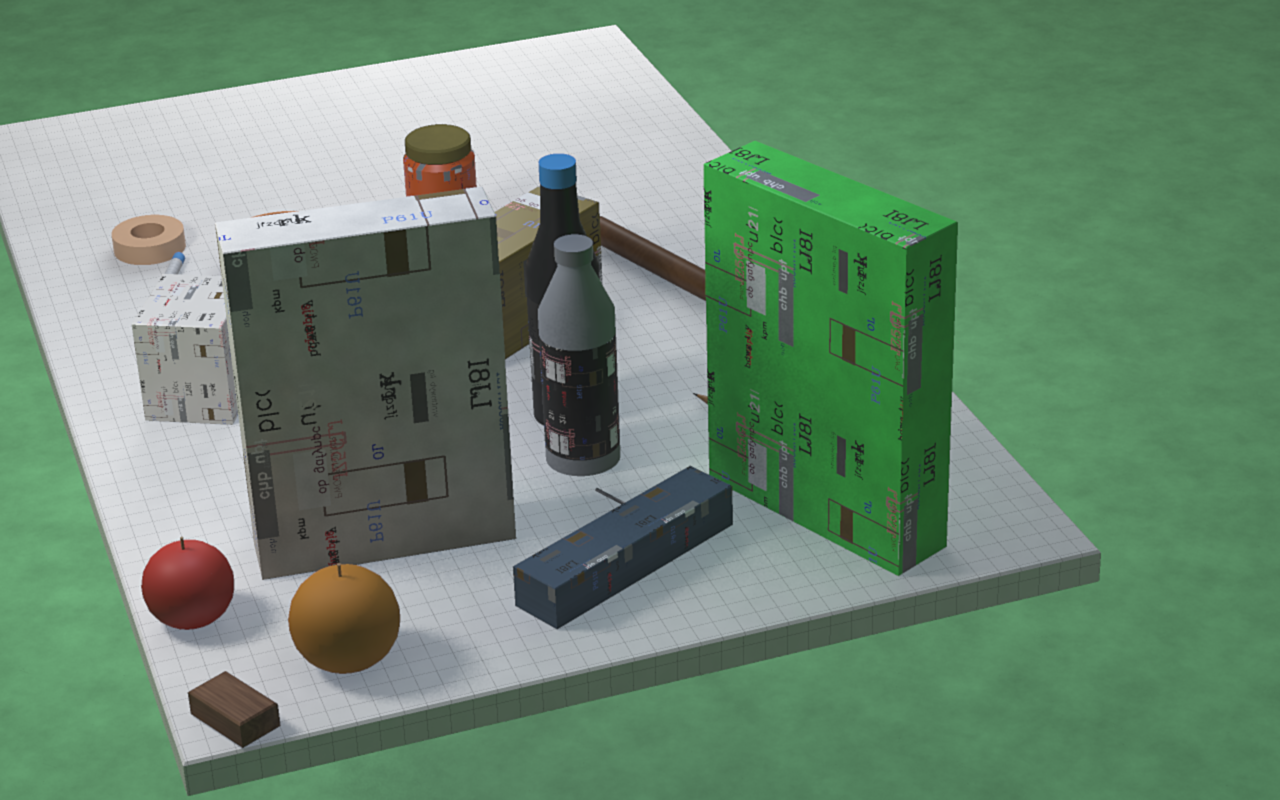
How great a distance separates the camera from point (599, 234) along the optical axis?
2.38 m

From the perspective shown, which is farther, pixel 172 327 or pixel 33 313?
pixel 33 313

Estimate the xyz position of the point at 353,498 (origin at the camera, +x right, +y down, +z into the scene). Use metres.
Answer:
(-0.216, 0.074, 2.023)

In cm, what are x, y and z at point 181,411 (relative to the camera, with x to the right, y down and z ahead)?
(-38.3, 1.0, 224.0)

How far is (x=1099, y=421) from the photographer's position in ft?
11.13

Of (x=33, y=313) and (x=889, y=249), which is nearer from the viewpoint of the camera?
(x=889, y=249)

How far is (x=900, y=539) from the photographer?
2.00 m

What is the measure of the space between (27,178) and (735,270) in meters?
0.94

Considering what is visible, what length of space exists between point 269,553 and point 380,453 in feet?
0.38

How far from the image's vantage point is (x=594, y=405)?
212.4 centimetres

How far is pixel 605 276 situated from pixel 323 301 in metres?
0.55

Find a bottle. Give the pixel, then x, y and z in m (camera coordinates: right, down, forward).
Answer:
(578,365), at (-0.048, -0.027, 2.102)

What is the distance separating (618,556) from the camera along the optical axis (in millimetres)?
1994

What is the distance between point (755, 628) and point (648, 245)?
1.885ft

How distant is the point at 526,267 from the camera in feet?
7.11

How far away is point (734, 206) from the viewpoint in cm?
199.7

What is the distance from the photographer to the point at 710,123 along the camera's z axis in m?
4.20

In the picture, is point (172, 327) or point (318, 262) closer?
point (318, 262)
